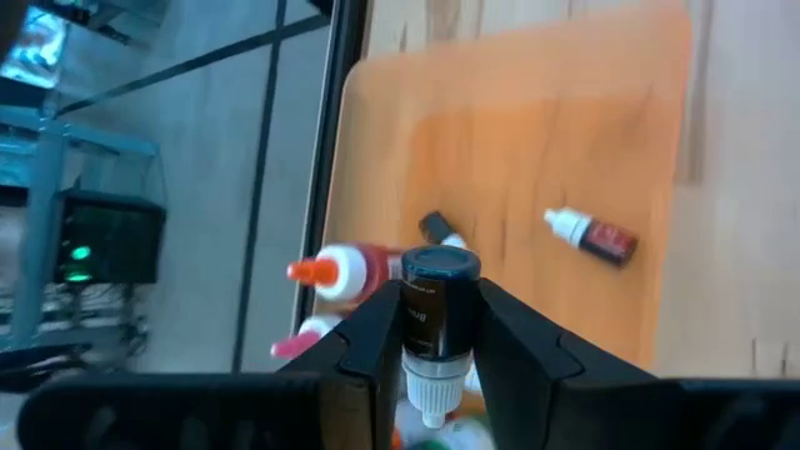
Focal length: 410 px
teleop here, will the small dark bottle at [590, 235] fit between the pads at 30 millimetres open? Write 1 for yes and 0 for no.
=> 1
Please estimate the real-world length of the small dark bottle at [590, 235], taking its longest visible dimension. [mm] Roughly is fine. Write numbers in words.
=> forty-nine millimetres
I want to know how far the white cap at [568, 220] is from the small dark bottle at [590, 235]. [mm] Roughly is fine. Write numbers in words.
=> fourteen millimetres
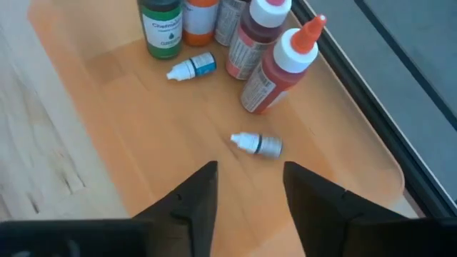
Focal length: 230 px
teleop here, will the red-labelled bottle at [289, 57] fit between the pads at 10 millimetres open? Write 1 for yes and 0 for no.
=> 0
